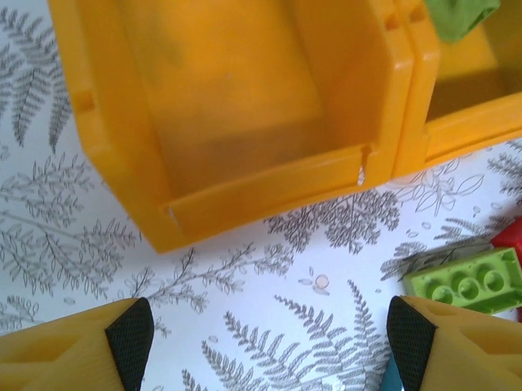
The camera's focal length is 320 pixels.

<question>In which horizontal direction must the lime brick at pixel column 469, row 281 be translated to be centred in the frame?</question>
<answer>left</answer>
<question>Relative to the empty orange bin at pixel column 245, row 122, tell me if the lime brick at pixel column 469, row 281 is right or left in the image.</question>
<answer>right</answer>
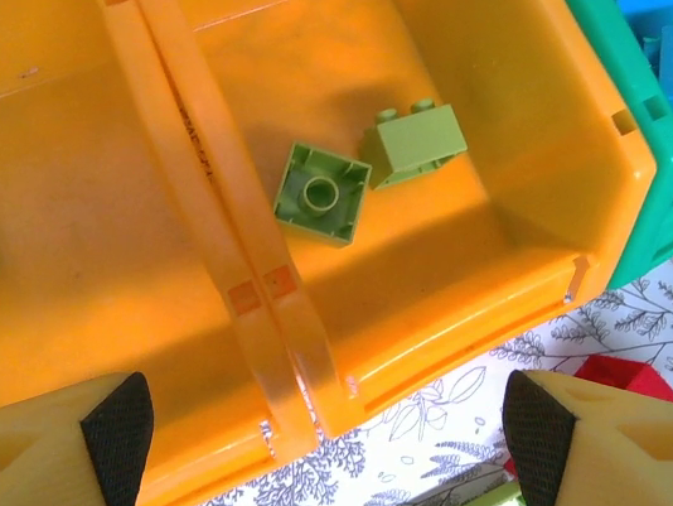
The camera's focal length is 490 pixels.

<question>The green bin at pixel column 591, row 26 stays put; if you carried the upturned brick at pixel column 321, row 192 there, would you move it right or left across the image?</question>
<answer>right</answer>
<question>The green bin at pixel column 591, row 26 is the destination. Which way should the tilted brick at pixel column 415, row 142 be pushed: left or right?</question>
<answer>right</answer>
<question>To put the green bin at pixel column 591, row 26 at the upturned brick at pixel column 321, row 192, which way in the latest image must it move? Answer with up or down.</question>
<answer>down</answer>
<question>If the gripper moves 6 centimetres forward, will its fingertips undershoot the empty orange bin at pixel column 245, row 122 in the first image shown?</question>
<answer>Yes</answer>
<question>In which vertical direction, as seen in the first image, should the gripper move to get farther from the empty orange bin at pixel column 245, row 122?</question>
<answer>down</answer>
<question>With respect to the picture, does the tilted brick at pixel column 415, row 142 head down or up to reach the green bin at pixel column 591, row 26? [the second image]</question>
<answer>up</answer>
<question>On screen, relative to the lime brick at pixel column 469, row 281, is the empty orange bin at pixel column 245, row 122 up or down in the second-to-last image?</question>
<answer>up</answer>
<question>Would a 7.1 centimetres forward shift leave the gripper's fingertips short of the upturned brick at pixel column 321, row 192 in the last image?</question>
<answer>Yes</answer>
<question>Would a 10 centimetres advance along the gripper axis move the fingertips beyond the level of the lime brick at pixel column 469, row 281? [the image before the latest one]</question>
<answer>Yes</answer>
